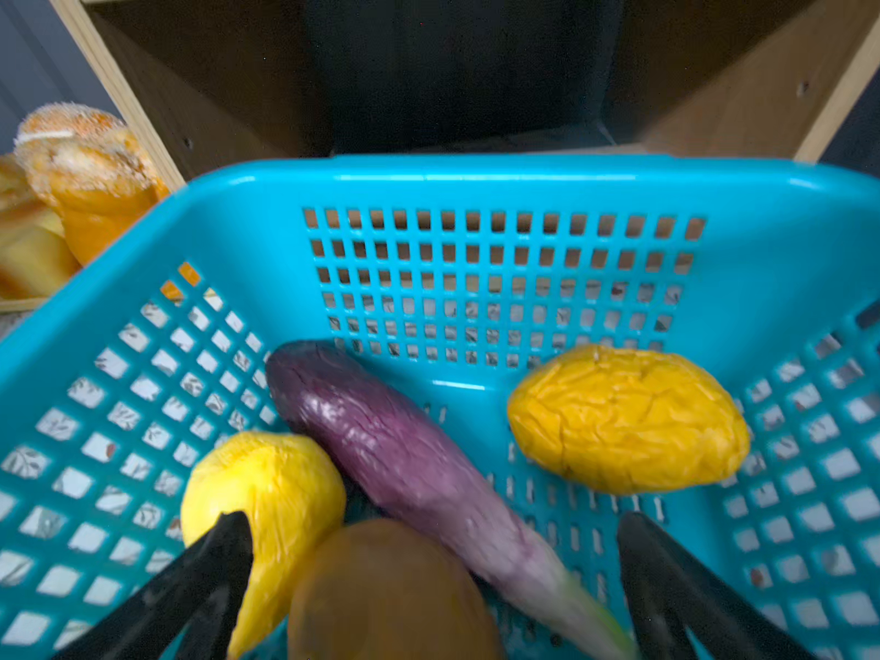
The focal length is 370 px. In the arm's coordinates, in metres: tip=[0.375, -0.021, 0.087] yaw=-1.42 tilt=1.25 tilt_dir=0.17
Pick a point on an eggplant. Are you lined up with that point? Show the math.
Eggplant: at (385, 452)
Spot straight below the gripper: (438, 560)
Error right in the picture ≈ -0.021 m
Error up in the picture ≈ 0.038 m
Picture right, in the arm's axes = (cos(yaw), sin(yaw)) = (cos(-1.42), sin(-1.42)) = (0.150, -0.989)
Picture up, in the arm's axes = (-sin(yaw), cos(yaw)) = (0.989, 0.150)
Move = error right · picture right + error up · picture up = -0.021 · (0.150, -0.989) + 0.038 · (0.989, 0.150) = (0.034, 0.026) m
New position = tip + move = (0.375, -0.021) + (0.034, 0.026) = (0.409, 0.005) m
Distance to move = √(0.034² + 0.026²) = 0.043 m
Lined up (within 0.02 m)? 0.043 ≥ 0.02, so no
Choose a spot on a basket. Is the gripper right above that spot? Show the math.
Basket: at (498, 182)
Spot straight below the gripper: (438, 560)
Error right in the picture ≈ 0.029 m
Error up in the picture ≈ 0.108 m
Picture right, in the arm's axes = (cos(yaw), sin(yaw)) = (cos(-1.42), sin(-1.42)) = (0.150, -0.989)
Picture up, in the arm's axes = (-sin(yaw), cos(yaw)) = (0.989, 0.150)
Move = error right · picture right + error up · picture up = 0.029 · (0.150, -0.989) + 0.108 · (0.989, 0.150) = (0.111, -0.012) m
New position = tip + move = (0.375, -0.021) + (0.111, -0.012) = (0.486, -0.033) m
Distance to move = √(0.111² + (-0.012)²) = 0.112 m
Lined up (within 0.02 m)? 0.112 ≥ 0.02, so no
